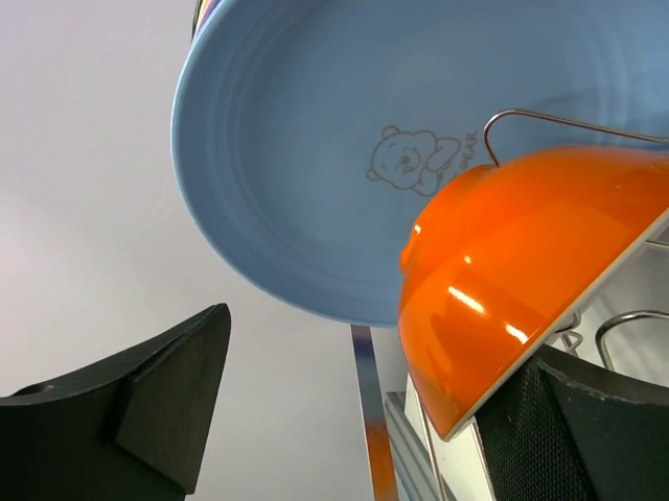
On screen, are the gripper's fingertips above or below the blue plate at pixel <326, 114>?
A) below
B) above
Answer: A
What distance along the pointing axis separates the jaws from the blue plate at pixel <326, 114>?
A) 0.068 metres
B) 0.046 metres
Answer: A
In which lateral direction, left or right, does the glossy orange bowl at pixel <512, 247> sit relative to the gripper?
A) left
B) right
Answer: B
